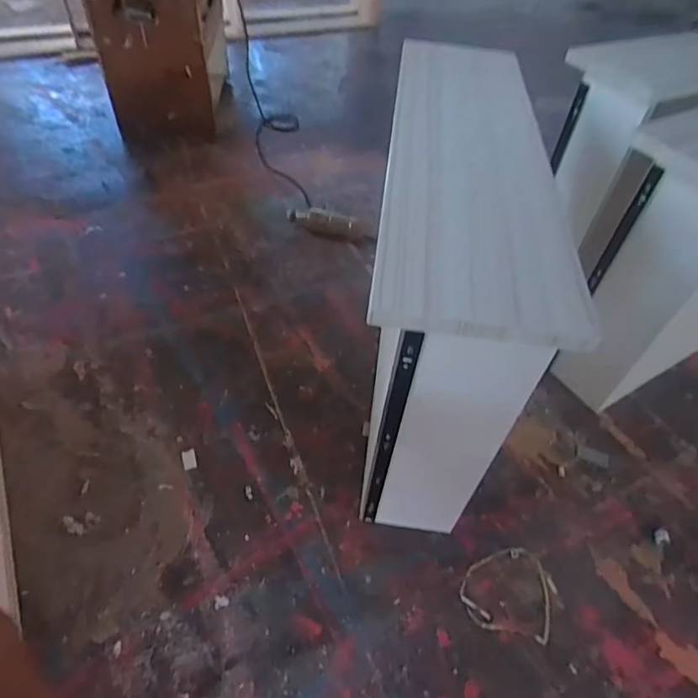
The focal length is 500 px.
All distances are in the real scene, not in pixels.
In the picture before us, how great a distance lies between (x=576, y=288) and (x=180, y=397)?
28.70 inches

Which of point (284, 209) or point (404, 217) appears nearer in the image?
point (404, 217)

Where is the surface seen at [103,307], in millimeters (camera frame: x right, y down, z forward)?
(-549, -93, 1107)

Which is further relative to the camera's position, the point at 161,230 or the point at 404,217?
the point at 161,230

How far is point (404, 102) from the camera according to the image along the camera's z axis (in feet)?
2.24

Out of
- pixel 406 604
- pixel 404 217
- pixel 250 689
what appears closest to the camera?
pixel 404 217

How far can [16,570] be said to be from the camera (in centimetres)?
72.1

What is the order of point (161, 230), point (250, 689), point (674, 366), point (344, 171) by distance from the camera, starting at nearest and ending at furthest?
point (250, 689)
point (674, 366)
point (161, 230)
point (344, 171)

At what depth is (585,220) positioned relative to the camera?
939 mm

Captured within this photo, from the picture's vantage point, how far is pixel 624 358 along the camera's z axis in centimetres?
86.0

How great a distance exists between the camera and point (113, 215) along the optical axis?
1.33m

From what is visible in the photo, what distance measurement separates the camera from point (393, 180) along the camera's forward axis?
53.4cm

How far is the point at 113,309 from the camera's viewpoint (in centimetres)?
110.1

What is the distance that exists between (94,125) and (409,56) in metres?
1.35

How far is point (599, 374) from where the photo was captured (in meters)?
0.92

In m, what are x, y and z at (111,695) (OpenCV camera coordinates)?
(-0.297, 0.432, 0.620)

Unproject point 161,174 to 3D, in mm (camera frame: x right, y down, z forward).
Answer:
(-555, -517, 1471)

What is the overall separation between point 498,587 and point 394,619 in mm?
166

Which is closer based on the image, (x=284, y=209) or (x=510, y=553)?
(x=510, y=553)

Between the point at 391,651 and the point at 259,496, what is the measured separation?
0.979 ft

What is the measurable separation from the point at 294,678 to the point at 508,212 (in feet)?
2.08

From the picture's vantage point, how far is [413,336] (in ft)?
1.51

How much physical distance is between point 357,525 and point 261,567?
15.9 centimetres
